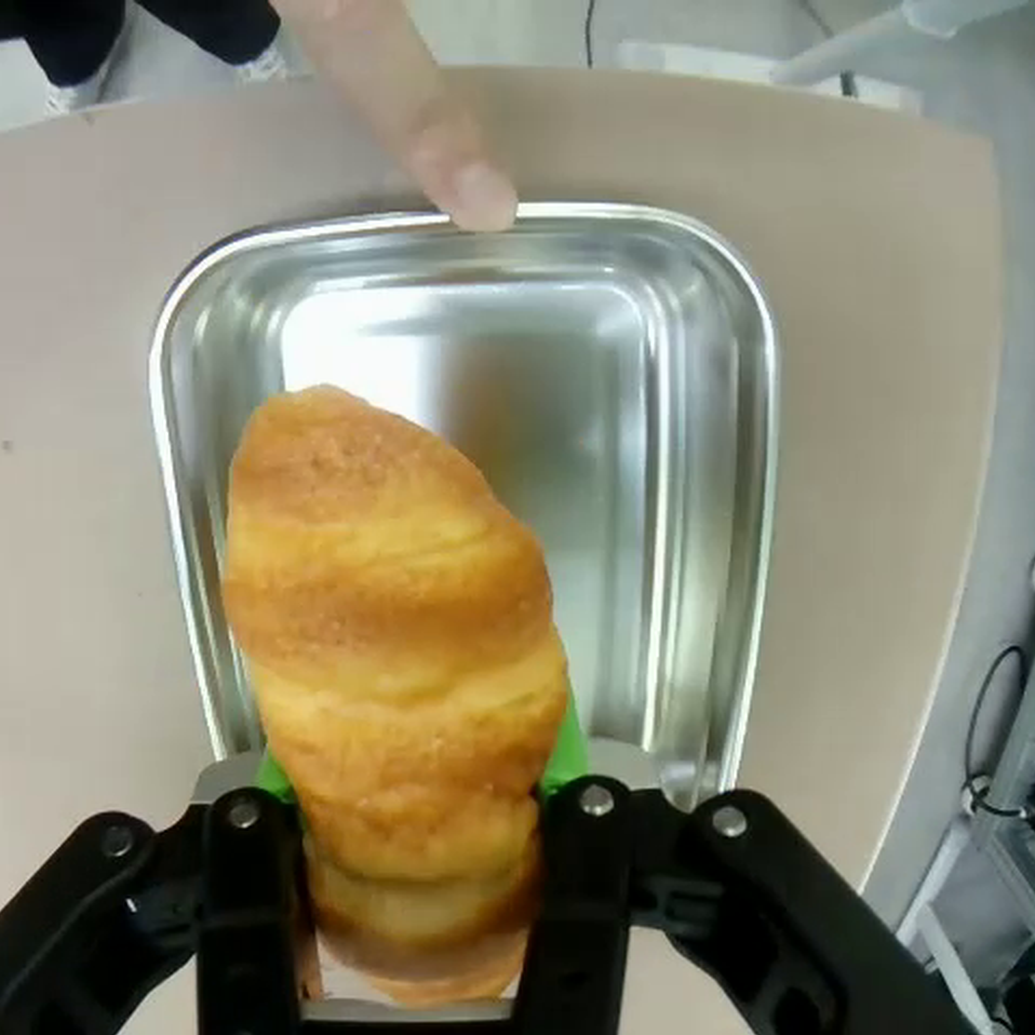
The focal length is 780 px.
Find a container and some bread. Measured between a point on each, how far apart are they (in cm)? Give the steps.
Container: pixel (666, 433), depth ≈ 19.3 cm
Bread: pixel (390, 673), depth ≈ 9.8 cm
Gap across the image ≈ 8.2 cm
Depth gap = 19.3 - 9.8 = 9.5 cm
Distance = √(gap across the image² + depth gap²) = √(8.2² + 9.5²) = 12.5 cm
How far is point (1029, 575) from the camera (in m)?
1.071
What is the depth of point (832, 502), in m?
0.205
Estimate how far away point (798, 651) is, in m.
0.221
